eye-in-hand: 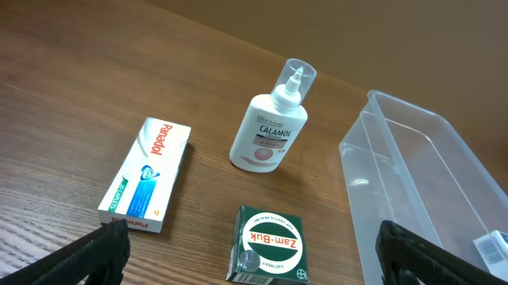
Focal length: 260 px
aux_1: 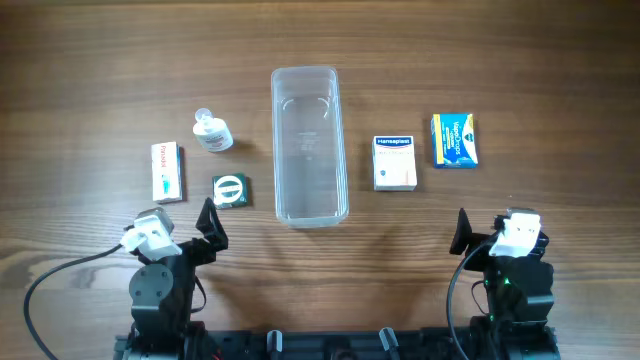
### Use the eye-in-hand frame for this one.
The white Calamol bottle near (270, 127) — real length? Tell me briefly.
Somewhere around 5.4 in.

